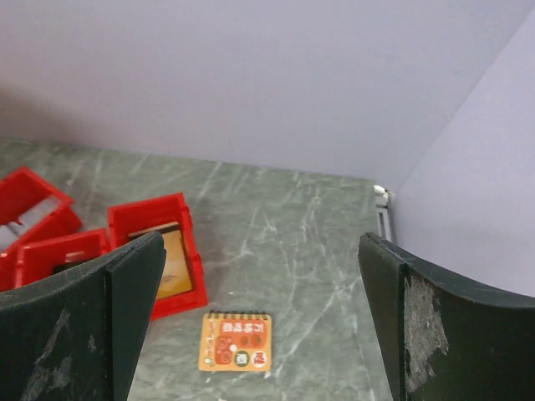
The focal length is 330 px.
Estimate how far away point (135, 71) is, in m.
0.509
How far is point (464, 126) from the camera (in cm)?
48.1
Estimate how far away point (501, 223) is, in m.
0.382
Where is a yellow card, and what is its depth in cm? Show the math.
Pixel: (235, 338)
Edge pixels: (201, 342), (271, 342)
Size in pixels = 271 − 201 = 70 px
Actual size ≈ 10.5 cm
Depth = focal length × actual size ÷ size in pixels = 330 × 10.5 ÷ 70 = 49.5 cm
